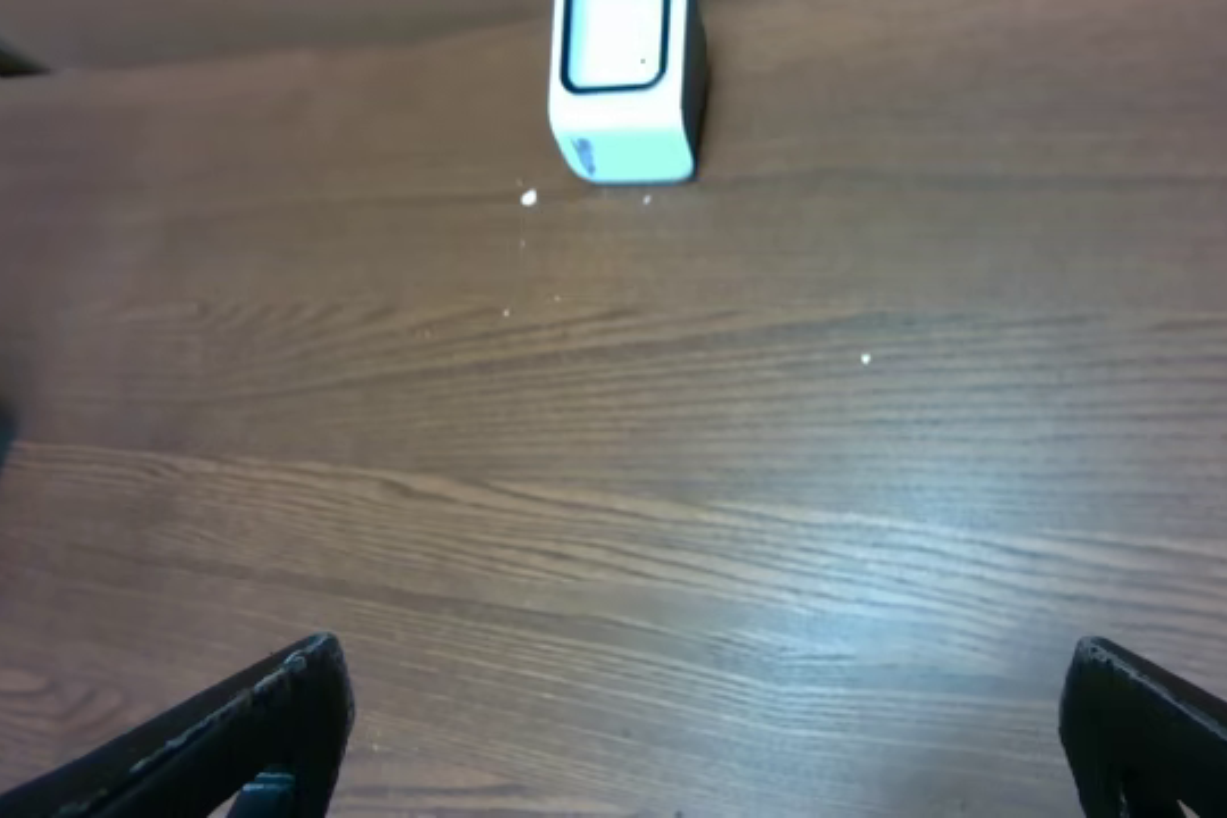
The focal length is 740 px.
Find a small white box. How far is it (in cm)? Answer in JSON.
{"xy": [630, 53], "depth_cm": 45.1}
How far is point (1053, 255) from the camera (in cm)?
41.4
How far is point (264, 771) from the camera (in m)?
0.079
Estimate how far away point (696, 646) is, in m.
0.396
